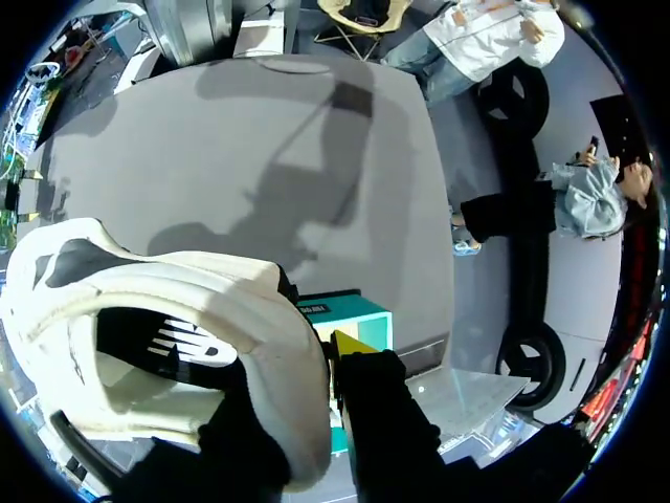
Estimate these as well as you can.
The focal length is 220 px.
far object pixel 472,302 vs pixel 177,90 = pixel 472,302
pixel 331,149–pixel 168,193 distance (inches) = 14.2
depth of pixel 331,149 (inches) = 17.2
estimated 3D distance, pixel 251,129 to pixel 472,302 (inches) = 73.3
